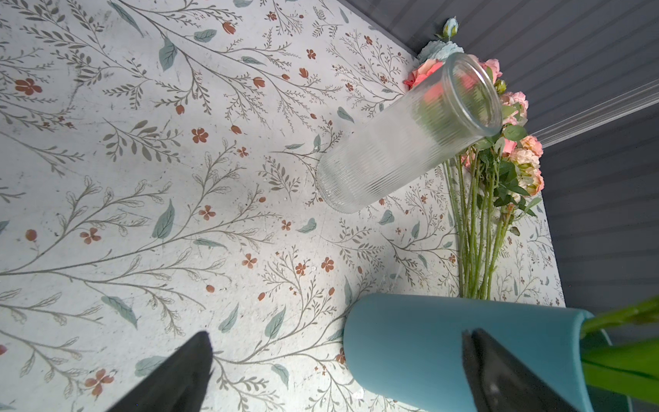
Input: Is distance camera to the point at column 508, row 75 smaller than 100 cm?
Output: Yes.
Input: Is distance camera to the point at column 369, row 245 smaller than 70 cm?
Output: Yes.
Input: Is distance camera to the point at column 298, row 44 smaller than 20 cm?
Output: No.
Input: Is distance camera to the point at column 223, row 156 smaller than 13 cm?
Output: No.
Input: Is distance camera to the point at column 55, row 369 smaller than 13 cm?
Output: No.
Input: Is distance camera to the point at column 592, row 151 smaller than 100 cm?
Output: Yes.
